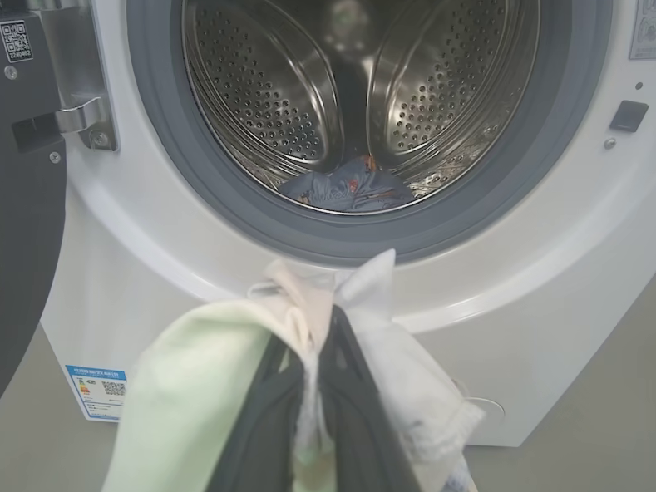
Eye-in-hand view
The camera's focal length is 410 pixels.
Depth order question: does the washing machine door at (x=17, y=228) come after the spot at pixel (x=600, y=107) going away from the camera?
no

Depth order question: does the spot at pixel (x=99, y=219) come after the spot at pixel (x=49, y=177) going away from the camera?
yes

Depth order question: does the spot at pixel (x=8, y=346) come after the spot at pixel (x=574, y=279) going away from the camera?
no

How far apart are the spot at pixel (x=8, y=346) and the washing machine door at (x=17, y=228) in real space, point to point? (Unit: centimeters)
8.1 cm

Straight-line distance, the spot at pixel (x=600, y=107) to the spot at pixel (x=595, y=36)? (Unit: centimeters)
5.3 cm

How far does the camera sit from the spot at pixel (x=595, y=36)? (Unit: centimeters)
26.0 cm

